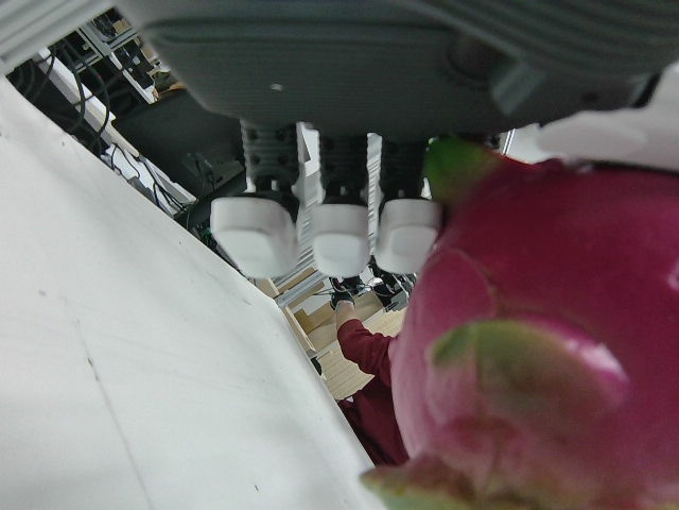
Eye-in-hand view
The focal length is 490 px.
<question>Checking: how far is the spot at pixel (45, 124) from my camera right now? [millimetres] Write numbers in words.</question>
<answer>five hundred sixty-one millimetres</answer>
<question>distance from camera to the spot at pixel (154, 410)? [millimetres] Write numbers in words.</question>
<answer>three hundred eighty-eight millimetres</answer>
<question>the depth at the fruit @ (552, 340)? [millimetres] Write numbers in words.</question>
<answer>eighty-four millimetres</answer>
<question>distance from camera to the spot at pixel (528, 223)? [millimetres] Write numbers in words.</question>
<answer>ninety-six millimetres</answer>
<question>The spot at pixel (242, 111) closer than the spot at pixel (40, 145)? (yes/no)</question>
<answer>yes</answer>
